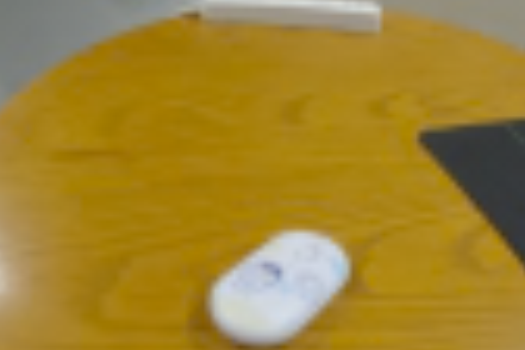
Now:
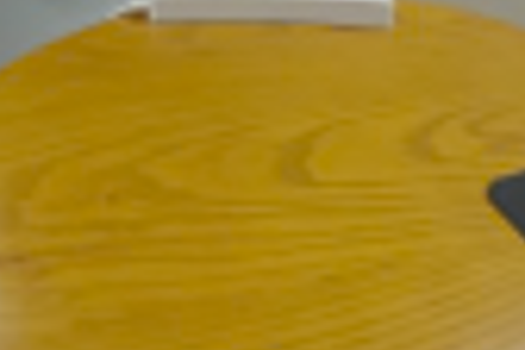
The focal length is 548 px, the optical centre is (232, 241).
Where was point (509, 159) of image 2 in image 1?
[440, 120]
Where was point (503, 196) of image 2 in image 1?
[432, 143]
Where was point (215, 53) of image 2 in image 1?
[248, 45]
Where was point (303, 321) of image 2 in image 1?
[284, 191]
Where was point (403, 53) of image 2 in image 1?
[383, 51]
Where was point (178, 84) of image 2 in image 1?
[221, 64]
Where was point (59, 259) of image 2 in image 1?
[142, 154]
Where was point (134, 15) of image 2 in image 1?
[189, 16]
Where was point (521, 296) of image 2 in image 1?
[426, 193]
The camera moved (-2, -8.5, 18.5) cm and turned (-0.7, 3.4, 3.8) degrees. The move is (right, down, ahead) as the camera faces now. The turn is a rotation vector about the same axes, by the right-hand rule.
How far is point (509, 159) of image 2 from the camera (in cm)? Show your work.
Match in image 1: (440, 120)
Lens distortion: too large to triangulate
Estimated depth ≈ 34.6 cm
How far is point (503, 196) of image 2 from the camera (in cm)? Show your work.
Match in image 1: (432, 143)
Lens distortion: too large to triangulate
Estimated depth ≈ 31.5 cm
